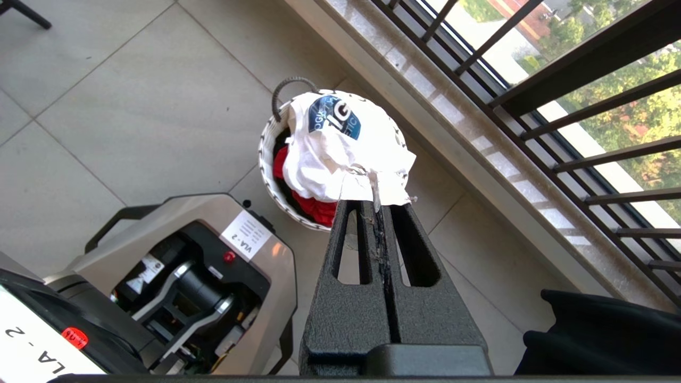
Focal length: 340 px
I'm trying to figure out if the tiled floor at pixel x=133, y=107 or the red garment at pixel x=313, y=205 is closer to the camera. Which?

The closer one is the red garment.

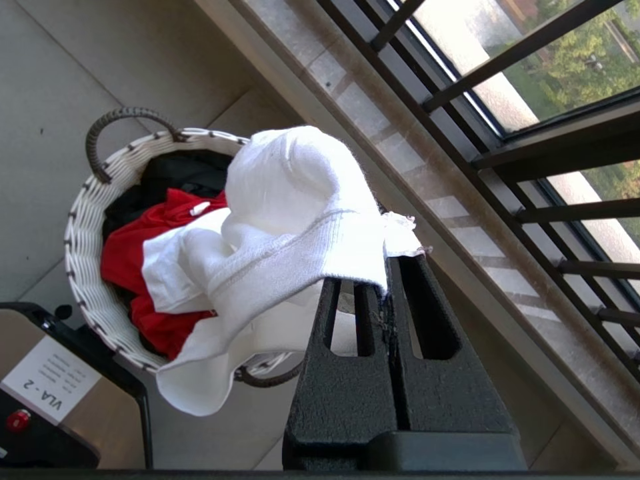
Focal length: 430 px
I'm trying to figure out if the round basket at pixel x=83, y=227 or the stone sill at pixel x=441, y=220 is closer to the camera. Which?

The closer one is the round basket.

